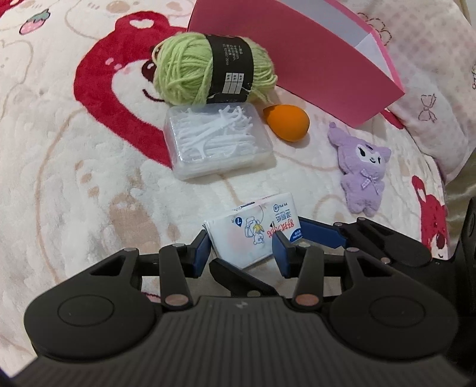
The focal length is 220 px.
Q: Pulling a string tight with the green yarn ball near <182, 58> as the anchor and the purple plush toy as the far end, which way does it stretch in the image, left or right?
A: right
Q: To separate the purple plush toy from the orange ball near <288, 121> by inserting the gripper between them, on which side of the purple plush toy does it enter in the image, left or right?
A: left
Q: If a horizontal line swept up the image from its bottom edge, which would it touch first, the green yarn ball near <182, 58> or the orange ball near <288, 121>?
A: the orange ball
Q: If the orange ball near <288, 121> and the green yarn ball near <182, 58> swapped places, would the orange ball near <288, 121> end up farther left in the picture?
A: yes
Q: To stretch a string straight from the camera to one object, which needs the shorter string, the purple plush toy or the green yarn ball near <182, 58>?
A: the green yarn ball
